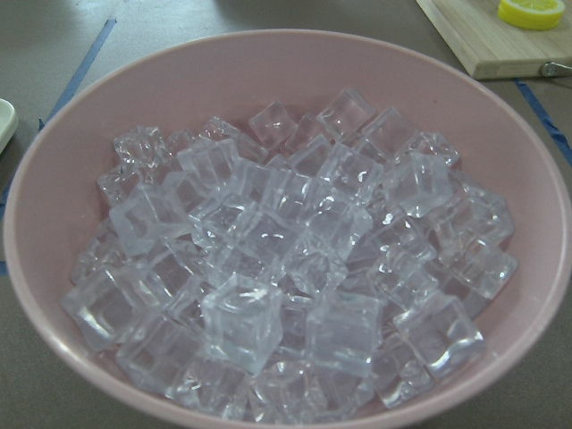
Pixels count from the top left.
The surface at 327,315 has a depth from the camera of 151 mm.
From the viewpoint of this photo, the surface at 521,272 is 153 mm away.
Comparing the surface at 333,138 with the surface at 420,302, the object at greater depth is the surface at 333,138.
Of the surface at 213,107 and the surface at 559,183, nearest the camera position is the surface at 559,183.
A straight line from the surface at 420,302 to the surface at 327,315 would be 37 mm long.
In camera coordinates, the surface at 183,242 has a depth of 175 mm.
